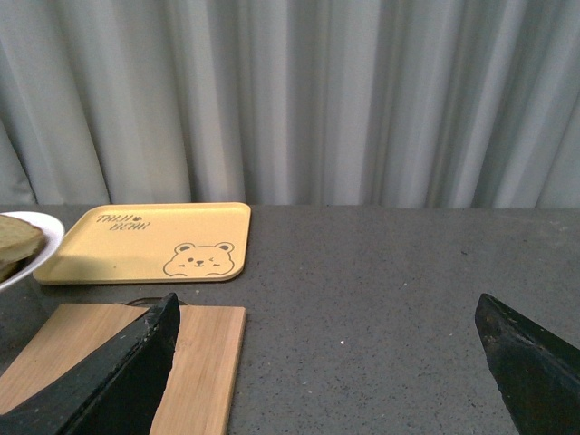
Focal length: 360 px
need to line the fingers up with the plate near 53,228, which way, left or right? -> Left
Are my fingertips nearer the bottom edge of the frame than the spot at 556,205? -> Yes
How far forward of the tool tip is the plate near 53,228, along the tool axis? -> Approx. 11.7 in
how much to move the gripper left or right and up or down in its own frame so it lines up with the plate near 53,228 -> Left: 11.7 in, down: 6.1 in
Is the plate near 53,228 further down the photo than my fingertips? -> No
